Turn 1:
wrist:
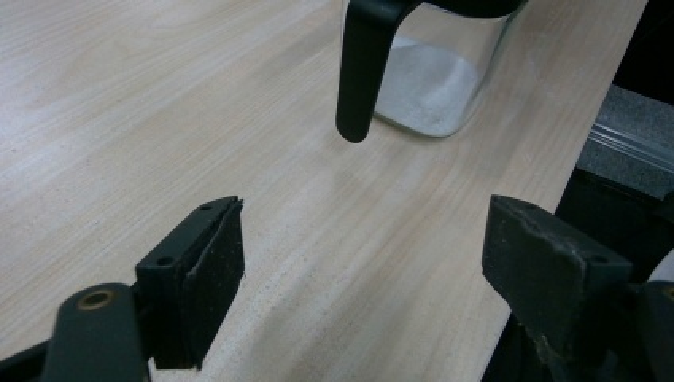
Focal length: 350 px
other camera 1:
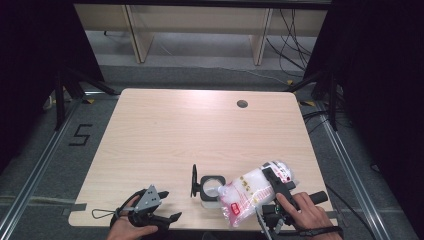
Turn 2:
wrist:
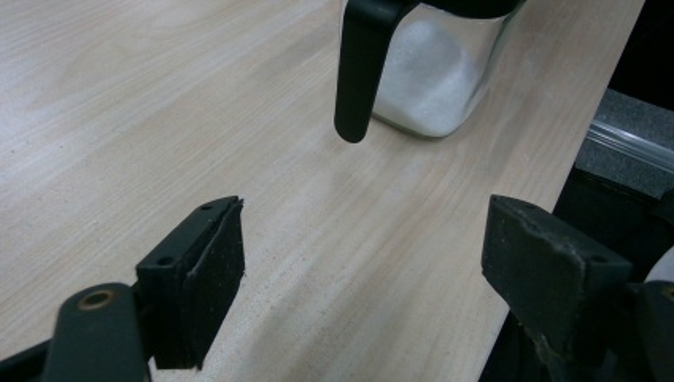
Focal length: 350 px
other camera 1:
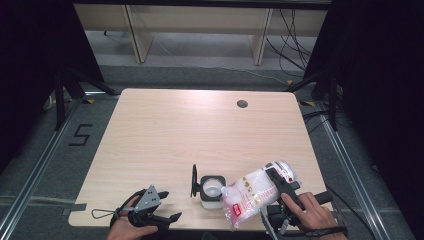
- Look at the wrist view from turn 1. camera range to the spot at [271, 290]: 133 mm
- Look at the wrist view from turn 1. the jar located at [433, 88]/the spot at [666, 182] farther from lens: The spot at [666, 182]
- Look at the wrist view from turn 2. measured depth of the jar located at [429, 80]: 159 mm
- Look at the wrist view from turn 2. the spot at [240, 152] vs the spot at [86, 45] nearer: The spot at [240, 152]
